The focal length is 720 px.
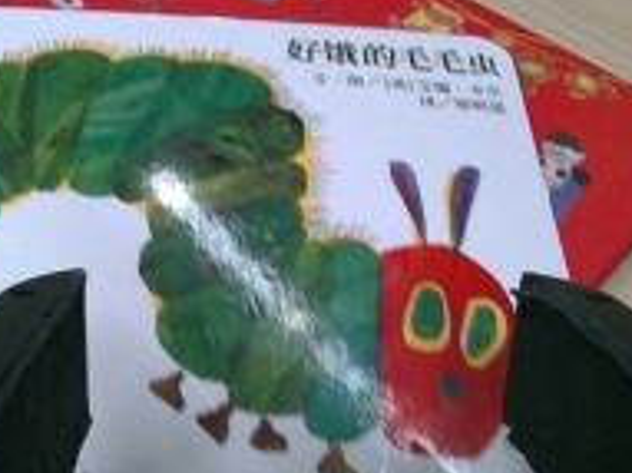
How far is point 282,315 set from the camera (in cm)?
13.1

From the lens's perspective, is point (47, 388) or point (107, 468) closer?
point (47, 388)

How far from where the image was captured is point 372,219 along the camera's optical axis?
0.147m

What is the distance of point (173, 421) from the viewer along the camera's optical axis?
115 mm

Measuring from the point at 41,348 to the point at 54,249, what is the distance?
0.231ft

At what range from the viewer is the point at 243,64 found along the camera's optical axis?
170 millimetres

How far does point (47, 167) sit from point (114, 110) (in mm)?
21

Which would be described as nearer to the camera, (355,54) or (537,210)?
(537,210)

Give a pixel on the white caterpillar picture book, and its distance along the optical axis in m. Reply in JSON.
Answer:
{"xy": [74, 200], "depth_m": 0.140}

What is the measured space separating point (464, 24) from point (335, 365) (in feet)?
0.398

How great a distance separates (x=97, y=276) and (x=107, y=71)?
57mm

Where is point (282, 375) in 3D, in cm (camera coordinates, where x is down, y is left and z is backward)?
(2.4, 0.6, -12.3)

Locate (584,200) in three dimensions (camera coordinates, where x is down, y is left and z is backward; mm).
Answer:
(-8, -60, -173)

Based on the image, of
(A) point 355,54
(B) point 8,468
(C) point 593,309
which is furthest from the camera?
(A) point 355,54

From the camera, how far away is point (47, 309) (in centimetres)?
7.3

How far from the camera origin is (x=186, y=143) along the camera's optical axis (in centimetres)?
15.3

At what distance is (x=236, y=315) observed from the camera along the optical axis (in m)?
0.129

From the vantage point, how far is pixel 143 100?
159 mm
